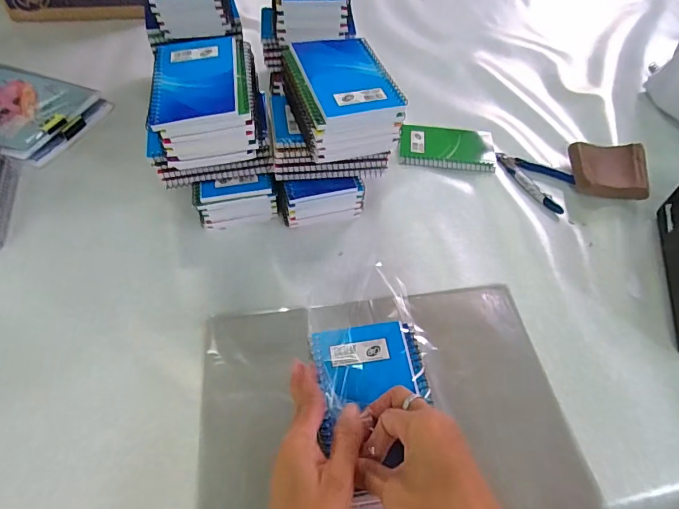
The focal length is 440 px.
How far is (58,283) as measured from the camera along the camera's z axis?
48.2cm

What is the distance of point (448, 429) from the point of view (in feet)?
0.90

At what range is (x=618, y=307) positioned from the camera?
0.47 m

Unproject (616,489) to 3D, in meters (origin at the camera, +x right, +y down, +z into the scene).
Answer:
(0.233, 0.198, 0.377)

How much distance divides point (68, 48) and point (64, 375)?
685 millimetres

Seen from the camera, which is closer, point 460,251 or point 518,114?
point 460,251

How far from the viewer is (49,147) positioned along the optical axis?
24.08 inches

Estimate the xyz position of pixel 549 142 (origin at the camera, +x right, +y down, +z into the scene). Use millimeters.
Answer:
(301, -161, 632)

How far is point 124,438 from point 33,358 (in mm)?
138

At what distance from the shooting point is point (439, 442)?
0.27 metres

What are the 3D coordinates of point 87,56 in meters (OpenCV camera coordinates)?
(-0.464, -0.365, 0.796)

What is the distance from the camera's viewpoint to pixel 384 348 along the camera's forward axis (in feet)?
1.27

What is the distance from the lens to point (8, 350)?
440 mm

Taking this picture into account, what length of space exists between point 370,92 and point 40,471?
456mm

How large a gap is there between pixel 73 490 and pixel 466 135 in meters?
0.61

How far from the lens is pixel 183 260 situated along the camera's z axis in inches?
20.16

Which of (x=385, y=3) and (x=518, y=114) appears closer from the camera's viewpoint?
(x=518, y=114)

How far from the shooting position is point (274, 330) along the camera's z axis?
0.45 meters

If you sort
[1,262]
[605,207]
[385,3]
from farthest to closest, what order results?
[385,3] > [605,207] > [1,262]

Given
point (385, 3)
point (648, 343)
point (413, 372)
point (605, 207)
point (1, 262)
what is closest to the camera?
point (413, 372)

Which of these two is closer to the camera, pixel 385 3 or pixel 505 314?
pixel 505 314

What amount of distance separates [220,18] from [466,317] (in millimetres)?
502

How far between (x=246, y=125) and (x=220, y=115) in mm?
26
